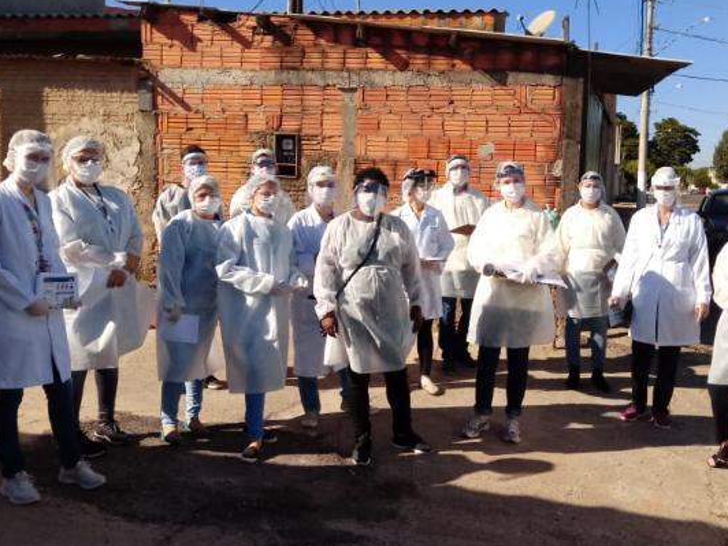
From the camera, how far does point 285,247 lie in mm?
4576

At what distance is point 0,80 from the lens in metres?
9.56

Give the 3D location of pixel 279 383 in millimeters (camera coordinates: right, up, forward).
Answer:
(-508, -673, 4528)

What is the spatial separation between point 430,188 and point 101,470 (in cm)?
335

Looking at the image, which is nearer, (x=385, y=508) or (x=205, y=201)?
(x=385, y=508)

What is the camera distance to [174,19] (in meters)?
9.28

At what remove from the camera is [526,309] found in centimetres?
470

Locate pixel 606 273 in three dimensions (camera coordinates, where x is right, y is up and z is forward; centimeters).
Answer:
(202, 0, 595)

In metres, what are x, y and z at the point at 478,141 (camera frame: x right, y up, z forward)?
(1.37, 1.57, 8.60)

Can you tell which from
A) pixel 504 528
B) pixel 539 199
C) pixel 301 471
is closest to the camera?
pixel 504 528

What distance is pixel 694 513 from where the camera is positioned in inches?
150

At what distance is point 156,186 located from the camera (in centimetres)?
947

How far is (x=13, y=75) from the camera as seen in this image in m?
9.53

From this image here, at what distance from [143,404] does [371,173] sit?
2.69 meters

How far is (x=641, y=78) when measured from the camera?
998 centimetres

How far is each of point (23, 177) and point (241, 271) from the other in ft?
4.11

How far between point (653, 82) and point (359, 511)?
8.84 meters

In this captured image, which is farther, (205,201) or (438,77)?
(438,77)

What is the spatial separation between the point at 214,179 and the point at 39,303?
1423mm

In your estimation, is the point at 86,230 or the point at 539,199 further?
the point at 539,199

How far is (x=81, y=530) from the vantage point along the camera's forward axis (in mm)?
3620

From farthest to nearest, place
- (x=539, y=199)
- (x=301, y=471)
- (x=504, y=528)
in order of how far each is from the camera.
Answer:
(x=539, y=199)
(x=301, y=471)
(x=504, y=528)

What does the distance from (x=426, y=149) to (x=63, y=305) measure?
5664 millimetres
